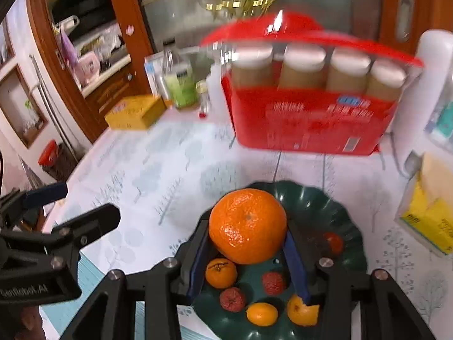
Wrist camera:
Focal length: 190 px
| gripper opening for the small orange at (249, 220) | 0.044 m |
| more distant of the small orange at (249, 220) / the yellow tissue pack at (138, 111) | the yellow tissue pack |
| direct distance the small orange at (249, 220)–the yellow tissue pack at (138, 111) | 0.472 m |
